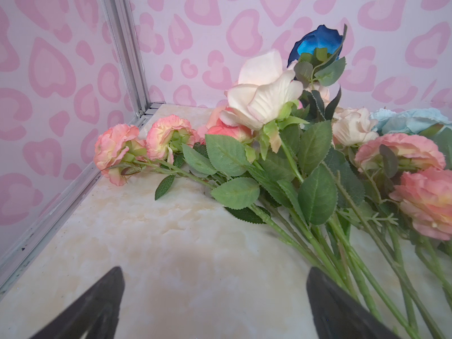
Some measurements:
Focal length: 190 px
**Question:** Numbering them 1 and 2 from the right in this photo, which gets number 1, the peach-pink rose located at column 419, row 154 or the green stem located at column 285, row 149? Answer in JSON.
**Answer:** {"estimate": "the peach-pink rose"}

**Question:** Which way should the camera pan to push the peach-pink rose located at column 419, row 154 out of the frame as quickly as possible: left or right? Answer in JSON.
**Answer:** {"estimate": "left"}

**Question:** If x runs from the photo's left edge rightward, is the peach-pink bloom located at column 170, row 124's x minus the green stem located at column 285, row 149's x positive? Answer in JSON.
**Answer:** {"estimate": "no"}

**Question:** To spot the deep blue rose located at column 323, row 38 near the beginning of an edge-to-edge sweep of the photo, should the sweep begin at the right or left edge? Answer in JSON.
**Answer:** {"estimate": "right"}

